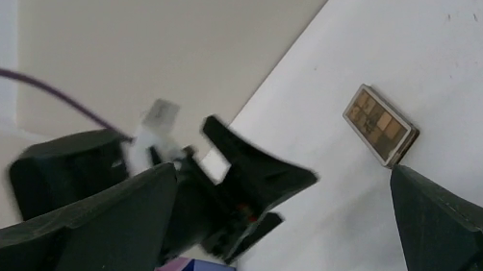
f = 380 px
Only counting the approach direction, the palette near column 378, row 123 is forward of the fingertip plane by 205 mm.
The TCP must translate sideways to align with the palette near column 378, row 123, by 100 mm right.
